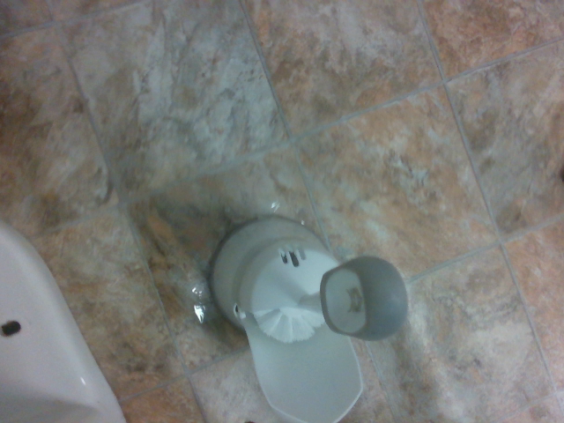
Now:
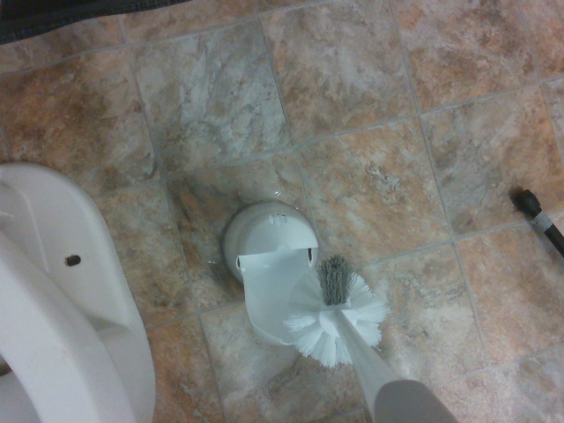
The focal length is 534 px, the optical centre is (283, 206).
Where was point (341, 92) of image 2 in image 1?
[345, 61]
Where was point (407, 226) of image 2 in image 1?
[443, 230]
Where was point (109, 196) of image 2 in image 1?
[51, 235]
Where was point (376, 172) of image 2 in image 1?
[398, 163]
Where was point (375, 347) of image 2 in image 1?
[419, 387]
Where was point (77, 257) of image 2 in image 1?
[16, 324]
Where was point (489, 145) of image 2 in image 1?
[532, 115]
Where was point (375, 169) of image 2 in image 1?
[397, 160]
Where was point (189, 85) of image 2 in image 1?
[146, 70]
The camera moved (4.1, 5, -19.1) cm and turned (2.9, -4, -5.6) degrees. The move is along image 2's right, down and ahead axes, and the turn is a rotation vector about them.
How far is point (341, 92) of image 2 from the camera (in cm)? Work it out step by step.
Same point in image 1: (345, 61)
Lens distortion: small
Without the rotation = (345, 61) rotated by (-2.9, 4, 5.6) degrees = (395, 97)
Disparity in x = 395 - 341 = 54 px
Pixels from centre = 395 - 283 = 112 px
Depth = (focal length · move right - pixels from centre · move ahead) / disparity = (534 · 4.1 - 112 · (-19.1)) / 54 = (2189.4 - (-2139.2)) / 54 = 4328.6 / 54 = 80.2 cm
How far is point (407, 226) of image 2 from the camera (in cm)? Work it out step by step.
Same point in image 1: (443, 230)
Lens distortion: small
Without the rotation = (443, 230) rotated by (-2.9, 4, 5.6) degrees = (481, 276)
Disparity in x = 481 - 407 = 74 px
Pixels from centre = 481 - 283 = 198 px
Depth = (focal length · move right - pixels from centre · move ahead) / disparity = (534 · 4.1 - 198 · (-19.1)) / 74 = (2189.4 - (-3781.8)) / 74 = 5971.2 / 74 = 80.7 cm
